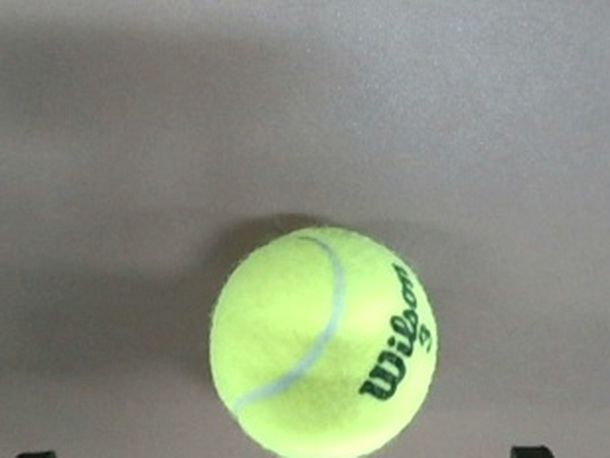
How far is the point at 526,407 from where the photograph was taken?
0.28 meters

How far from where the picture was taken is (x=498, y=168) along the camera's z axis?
25.7cm

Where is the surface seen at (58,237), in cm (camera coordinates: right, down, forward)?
(-8.0, 0.3, 25.3)

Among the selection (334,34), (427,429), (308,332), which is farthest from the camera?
(427,429)

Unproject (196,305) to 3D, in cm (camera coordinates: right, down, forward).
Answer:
(-3.6, 2.5, 26.1)

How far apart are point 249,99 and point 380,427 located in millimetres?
109

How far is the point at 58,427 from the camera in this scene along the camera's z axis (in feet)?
0.88

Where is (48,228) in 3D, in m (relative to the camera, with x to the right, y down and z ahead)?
(-0.083, -0.001, 0.253)

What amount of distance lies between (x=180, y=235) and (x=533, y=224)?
4.74 inches

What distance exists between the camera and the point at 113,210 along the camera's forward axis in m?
0.25

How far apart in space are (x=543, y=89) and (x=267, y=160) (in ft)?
0.31

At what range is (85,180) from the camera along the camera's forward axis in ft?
0.82

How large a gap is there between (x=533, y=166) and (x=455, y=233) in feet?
0.12

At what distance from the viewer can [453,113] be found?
25.2 cm

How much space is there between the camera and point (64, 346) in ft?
0.86

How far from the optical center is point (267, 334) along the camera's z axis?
211 millimetres

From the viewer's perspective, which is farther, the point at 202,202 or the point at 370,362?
the point at 202,202

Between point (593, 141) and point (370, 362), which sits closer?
point (370, 362)

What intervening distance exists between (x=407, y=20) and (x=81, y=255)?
0.13 m

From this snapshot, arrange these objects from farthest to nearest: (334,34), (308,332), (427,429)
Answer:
(427,429), (334,34), (308,332)

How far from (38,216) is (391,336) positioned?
0.401 feet

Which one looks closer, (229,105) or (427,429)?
(229,105)

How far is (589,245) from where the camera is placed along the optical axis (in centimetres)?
26.4
